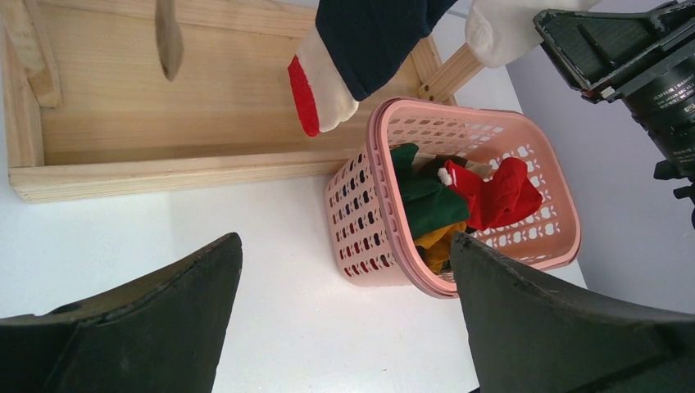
Compared with the surface at x=284, y=261, is the surface at x=120, y=295 closer to the camera? (yes/no)
yes
Which is the far one, the surface at x=451, y=132 or the surface at x=216, y=257?
the surface at x=451, y=132
Need the farther of the surface at x=654, y=291 and the surface at x=113, y=219 from the camera.
the surface at x=654, y=291
How far back from the lens is the surface at x=275, y=55?
approx. 20.0 inches
What distance is there between the surface at x=451, y=132 and the surface at x=284, y=261?
approx. 10.4 inches
